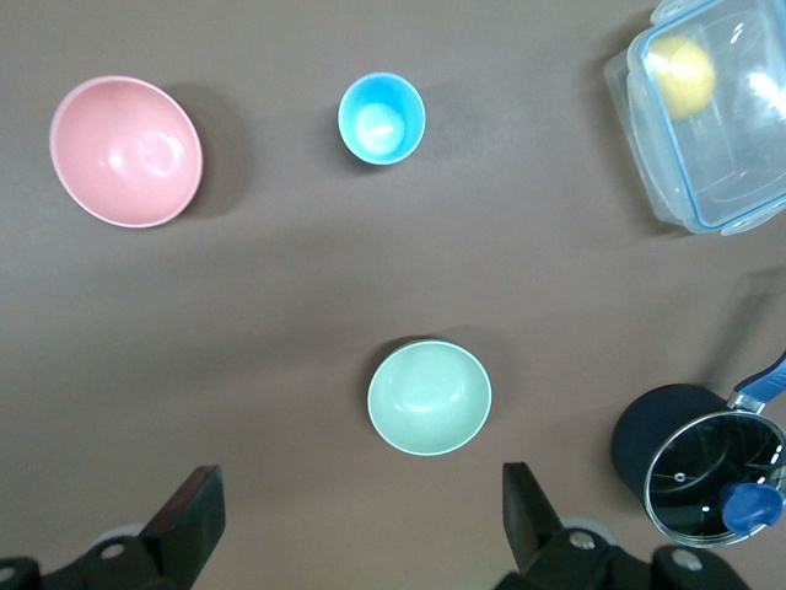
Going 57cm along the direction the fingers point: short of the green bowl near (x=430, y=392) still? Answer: nope
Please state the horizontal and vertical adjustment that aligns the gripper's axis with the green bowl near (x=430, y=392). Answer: It's 5.5cm right and 9.9cm down.
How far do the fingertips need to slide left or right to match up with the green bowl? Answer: That's 5.5cm right.
